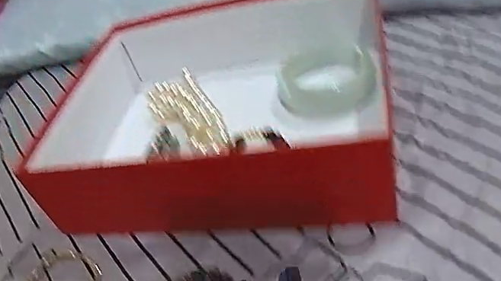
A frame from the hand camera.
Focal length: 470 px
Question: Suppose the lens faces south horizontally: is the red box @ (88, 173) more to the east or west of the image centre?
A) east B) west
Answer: A

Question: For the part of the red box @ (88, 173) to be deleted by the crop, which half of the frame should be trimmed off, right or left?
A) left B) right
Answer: A

